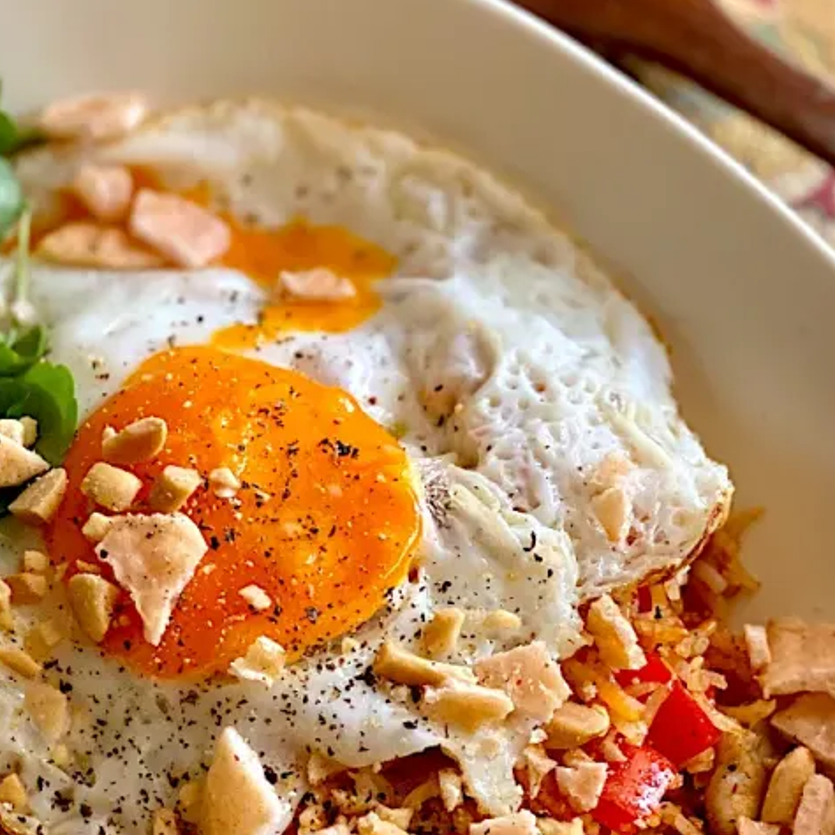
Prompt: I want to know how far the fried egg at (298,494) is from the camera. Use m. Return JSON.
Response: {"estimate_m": 0.409}

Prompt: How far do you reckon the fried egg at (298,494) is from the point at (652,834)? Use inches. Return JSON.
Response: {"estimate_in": 2.5}

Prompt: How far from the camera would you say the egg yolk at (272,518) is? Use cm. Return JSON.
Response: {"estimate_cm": 40.7}

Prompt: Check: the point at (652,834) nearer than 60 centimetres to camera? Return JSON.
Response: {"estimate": true}

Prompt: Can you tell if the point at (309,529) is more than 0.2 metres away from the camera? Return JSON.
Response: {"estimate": true}

